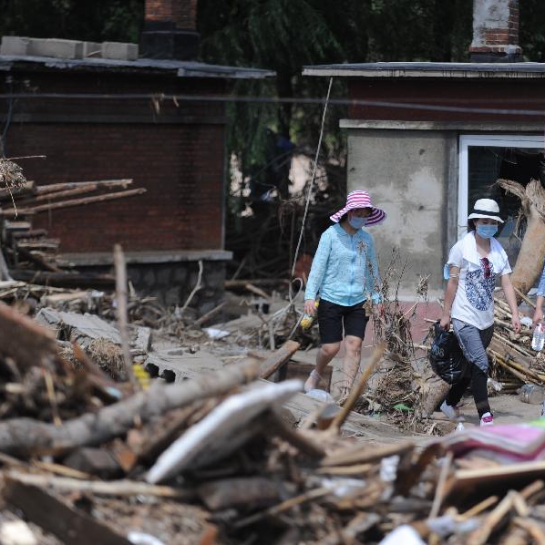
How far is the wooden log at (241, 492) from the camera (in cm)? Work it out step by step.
Endpoints: (198, 497), (284, 489)
True size ≈ 34.8 cm
Size in the image = √((284 - 198)² + (497 - 489)²) = 86 px
Focal length ≈ 2340 px
Depth = focal length × true size / size in the image = 2340 × 34.8 / 86 = 946.9 cm
